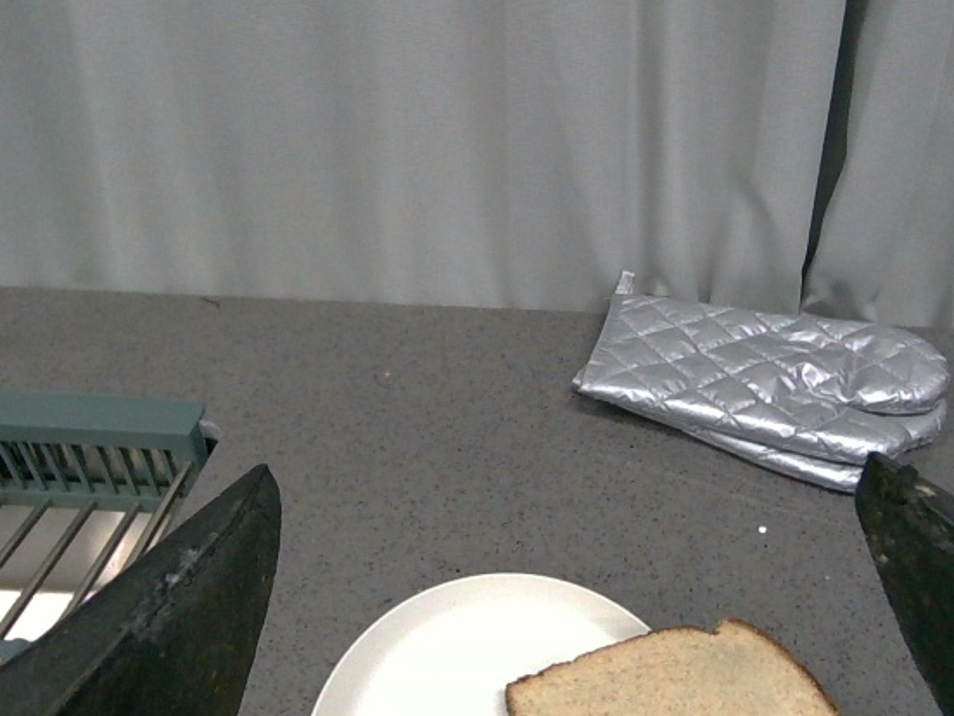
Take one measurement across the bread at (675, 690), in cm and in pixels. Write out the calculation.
True size ≈ 14.5 cm
Edges: (507, 690), (820, 690)
Size in the image = 820 - 507 = 313 px
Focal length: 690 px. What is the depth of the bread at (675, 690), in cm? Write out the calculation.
Distance from the camera = focal length · true size / size in the image = 690 · 14.5 / 313 = 32.0 cm
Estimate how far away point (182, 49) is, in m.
0.548
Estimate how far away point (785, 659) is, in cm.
32.5
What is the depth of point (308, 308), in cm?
65.4
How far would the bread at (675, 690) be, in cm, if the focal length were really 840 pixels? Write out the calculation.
Distance from the camera = focal length · true size / size in the image = 840 · 14.5 / 313 = 38.9 cm
